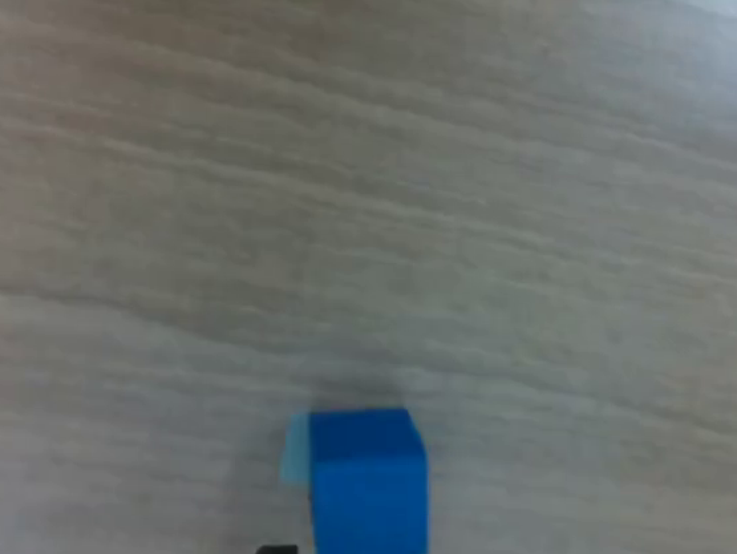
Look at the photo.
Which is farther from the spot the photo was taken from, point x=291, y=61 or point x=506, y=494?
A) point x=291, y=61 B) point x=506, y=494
B
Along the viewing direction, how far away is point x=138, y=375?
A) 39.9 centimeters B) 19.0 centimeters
B
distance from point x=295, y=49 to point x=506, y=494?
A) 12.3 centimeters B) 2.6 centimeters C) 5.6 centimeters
A
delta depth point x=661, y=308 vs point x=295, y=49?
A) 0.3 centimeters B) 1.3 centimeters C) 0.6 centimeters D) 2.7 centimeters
D
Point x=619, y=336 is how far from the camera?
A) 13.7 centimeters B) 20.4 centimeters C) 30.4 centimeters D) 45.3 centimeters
B
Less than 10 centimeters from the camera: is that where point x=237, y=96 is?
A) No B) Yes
A
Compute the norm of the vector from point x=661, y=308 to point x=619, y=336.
1.2 centimeters
